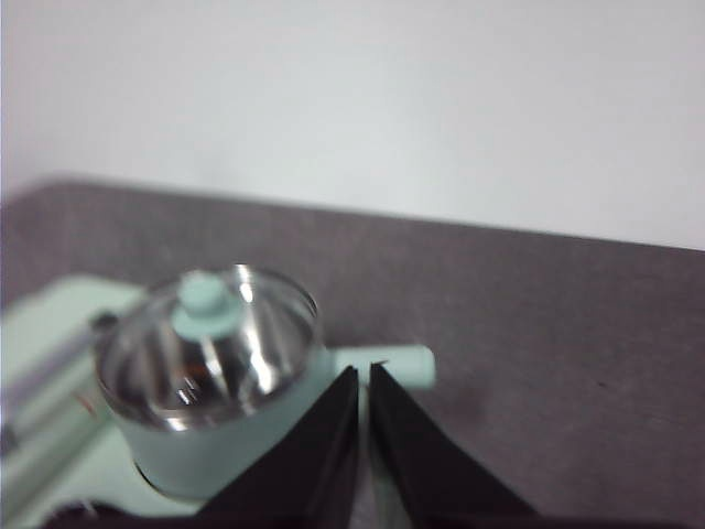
The left-right offset of the lid located at (170,347) with respect to the end effector is 15.0 cm left.
